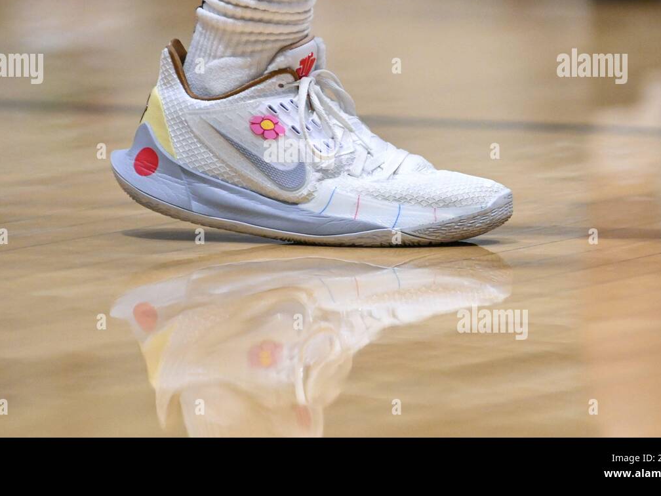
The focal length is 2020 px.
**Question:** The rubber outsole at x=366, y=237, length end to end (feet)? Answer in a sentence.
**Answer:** Tip to tip, the rubber outsole at x=366, y=237 measures about 0.9 feet.

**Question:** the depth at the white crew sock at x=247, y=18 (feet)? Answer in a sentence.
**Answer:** The depth of the white crew sock at x=247, y=18 is 5.1 feet.

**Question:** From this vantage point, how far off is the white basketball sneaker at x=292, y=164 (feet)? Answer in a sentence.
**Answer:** From the viewpoint of this photo, the white basketball sneaker at x=292, y=164 is 5.1 feet away.

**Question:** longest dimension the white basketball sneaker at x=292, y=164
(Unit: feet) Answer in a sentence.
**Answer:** The maximum extent of the white basketball sneaker at x=292, y=164 is roughly 1.0 feet.

